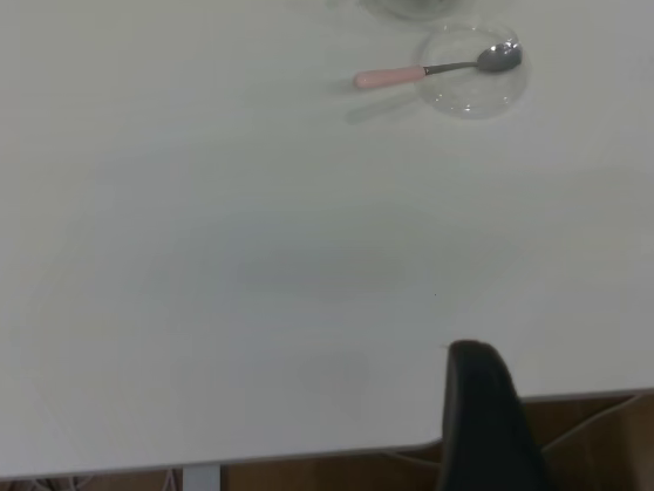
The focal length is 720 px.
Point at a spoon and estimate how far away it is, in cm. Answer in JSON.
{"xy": [503, 55], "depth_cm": 57.1}
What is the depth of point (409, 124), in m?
0.550
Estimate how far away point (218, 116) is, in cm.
55.6
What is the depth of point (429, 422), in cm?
45.6
